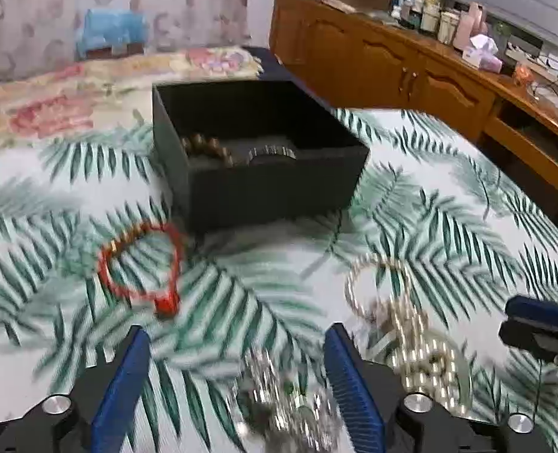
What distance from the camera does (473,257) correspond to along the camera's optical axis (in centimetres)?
27.6

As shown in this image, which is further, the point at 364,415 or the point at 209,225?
the point at 209,225

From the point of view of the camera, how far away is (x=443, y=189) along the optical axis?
34.2cm

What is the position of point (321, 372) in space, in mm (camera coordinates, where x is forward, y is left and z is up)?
(183, -23, -76)

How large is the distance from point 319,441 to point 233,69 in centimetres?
134.2

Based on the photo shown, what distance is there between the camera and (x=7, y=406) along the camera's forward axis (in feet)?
0.422

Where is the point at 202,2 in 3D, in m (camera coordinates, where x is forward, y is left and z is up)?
(1.782, 0.399, 1.270)

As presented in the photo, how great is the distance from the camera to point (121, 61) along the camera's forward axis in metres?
1.187

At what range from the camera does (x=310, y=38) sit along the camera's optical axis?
1840 millimetres

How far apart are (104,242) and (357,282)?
0.165m

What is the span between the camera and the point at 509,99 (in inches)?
40.51

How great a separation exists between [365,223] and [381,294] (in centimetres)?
6.7

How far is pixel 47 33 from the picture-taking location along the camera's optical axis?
146.3 cm

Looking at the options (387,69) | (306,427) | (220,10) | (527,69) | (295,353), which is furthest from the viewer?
(220,10)

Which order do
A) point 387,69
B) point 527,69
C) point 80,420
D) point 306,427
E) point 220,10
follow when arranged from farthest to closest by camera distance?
point 220,10
point 387,69
point 527,69
point 306,427
point 80,420

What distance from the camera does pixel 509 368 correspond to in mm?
202

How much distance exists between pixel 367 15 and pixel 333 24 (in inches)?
7.73

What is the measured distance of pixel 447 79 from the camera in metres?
1.233

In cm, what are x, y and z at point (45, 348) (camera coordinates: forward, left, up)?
(15.8, 12.0, -6.4)

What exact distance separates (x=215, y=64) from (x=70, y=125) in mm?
640

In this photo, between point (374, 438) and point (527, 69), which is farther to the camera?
point (527, 69)

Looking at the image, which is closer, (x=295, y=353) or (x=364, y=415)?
(x=364, y=415)

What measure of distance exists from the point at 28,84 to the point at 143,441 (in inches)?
52.83
